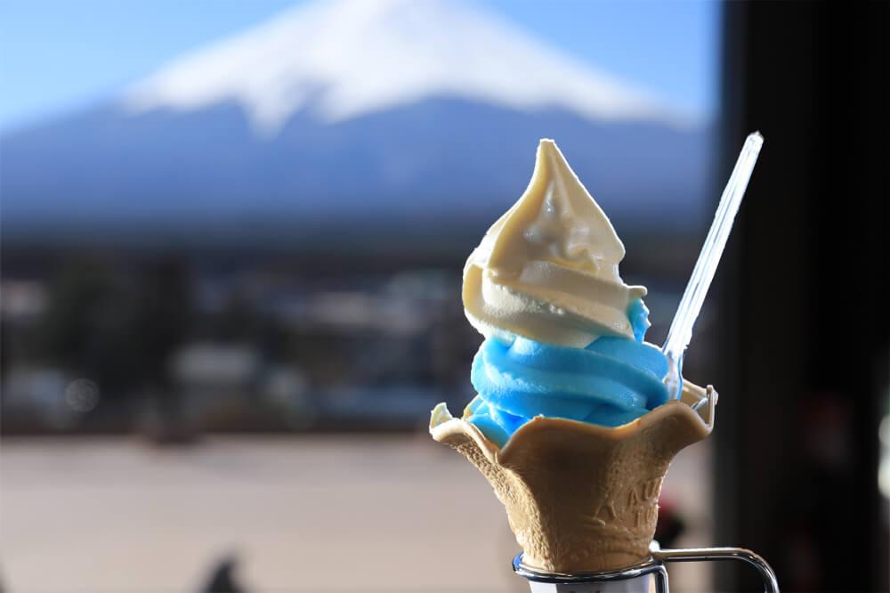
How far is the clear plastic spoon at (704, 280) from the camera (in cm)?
58.5
